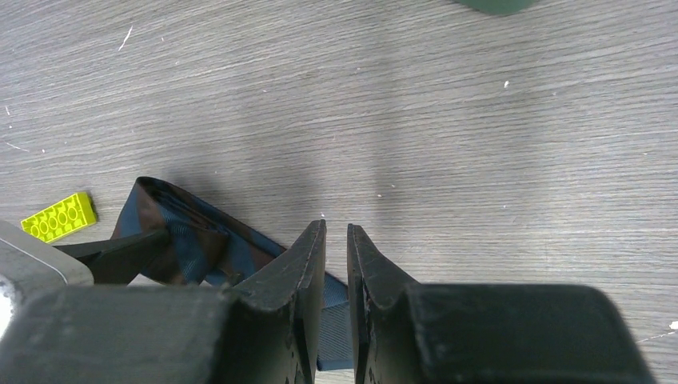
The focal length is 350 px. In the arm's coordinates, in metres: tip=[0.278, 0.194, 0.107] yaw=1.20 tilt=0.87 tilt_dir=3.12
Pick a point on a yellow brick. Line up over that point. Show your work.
Yellow brick: at (69, 215)
Going straight down, the gripper lands at: (387, 208)
Error right in the image ≈ -0.308 m
Error up in the image ≈ -0.021 m
Image right, in the arm's axes = (cos(yaw), sin(yaw)) = (cos(1.20), sin(1.20)) = (0.362, 0.932)
Image up, in the arm's axes = (-sin(yaw), cos(yaw)) = (-0.932, 0.362)
Move = error right * image right + error up * image up = -0.308 * (0.362, 0.932) + (-0.021) * (-0.932, 0.362) = (-0.092, -0.295) m
Goal = tip + move = (0.278, 0.194) + (-0.092, -0.295) = (0.186, -0.101) m
Distance to move = sqrt((-0.092)^2 + (-0.295)^2) = 0.309 m
Lined up before moving (within 0.02 m)? 0.309 >= 0.02, so no
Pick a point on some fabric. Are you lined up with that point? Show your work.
Fabric: at (217, 251)
Going straight down, the gripper lands at: (387, 208)
Error right in the image ≈ -0.130 m
Error up in the image ≈ -0.039 m
Image right, in the arm's axes = (cos(yaw), sin(yaw)) = (cos(1.20), sin(1.20)) = (0.362, 0.932)
Image up, in the arm's axes = (-sin(yaw), cos(yaw)) = (-0.932, 0.362)
Move = error right * image right + error up * image up = -0.130 * (0.362, 0.932) + (-0.039) * (-0.932, 0.362) = (-0.011, -0.135) m
Goal = tip + move = (0.278, 0.194) + (-0.011, -0.135) = (0.267, 0.059) m
Distance to move = sqrt((-0.011)^2 + (-0.135)^2) = 0.135 m
Lined up (within 0.02 m)? 0.135 >= 0.02, so no
